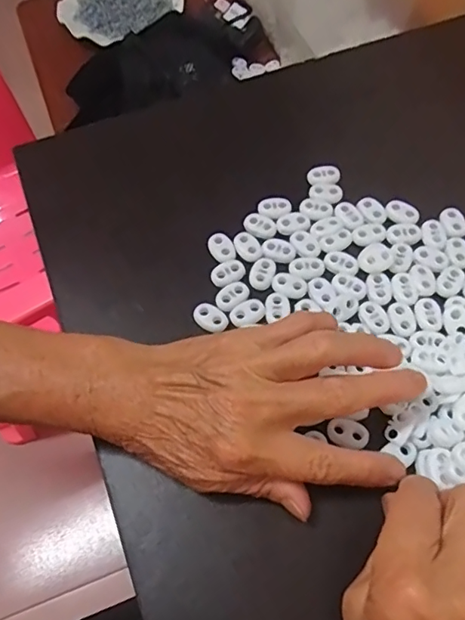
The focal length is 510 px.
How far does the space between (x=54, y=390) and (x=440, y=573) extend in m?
0.19

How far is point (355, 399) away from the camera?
9.19 inches

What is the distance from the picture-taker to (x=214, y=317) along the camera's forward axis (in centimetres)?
31.5

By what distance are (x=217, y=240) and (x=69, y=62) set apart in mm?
578

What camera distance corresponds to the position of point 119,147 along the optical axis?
46.3 cm

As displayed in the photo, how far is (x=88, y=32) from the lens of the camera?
0.77m

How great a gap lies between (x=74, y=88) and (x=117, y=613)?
647 millimetres

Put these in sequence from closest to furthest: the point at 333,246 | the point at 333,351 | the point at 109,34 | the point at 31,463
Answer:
the point at 333,351 → the point at 333,246 → the point at 109,34 → the point at 31,463

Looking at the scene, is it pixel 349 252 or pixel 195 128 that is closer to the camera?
pixel 349 252

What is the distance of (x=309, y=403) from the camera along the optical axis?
0.773 feet

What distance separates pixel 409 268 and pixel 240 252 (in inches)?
4.24

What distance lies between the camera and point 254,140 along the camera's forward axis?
56.1cm

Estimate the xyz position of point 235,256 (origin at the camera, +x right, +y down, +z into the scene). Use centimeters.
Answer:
(0.2, -3.4, 33.6)

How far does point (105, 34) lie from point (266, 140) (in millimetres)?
375

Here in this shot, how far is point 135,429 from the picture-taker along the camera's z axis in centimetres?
25.0

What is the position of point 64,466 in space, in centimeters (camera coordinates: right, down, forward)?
(-36.6, 34.2, 109.5)

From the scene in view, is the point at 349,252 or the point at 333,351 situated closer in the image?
the point at 333,351

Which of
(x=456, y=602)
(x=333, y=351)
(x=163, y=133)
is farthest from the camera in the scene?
(x=163, y=133)

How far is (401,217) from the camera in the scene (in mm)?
349

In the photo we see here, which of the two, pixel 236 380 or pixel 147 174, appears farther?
pixel 147 174

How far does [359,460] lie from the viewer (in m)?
0.25

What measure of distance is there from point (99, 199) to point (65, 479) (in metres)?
0.81

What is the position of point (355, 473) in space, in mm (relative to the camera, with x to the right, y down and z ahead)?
(60, 79, 245)
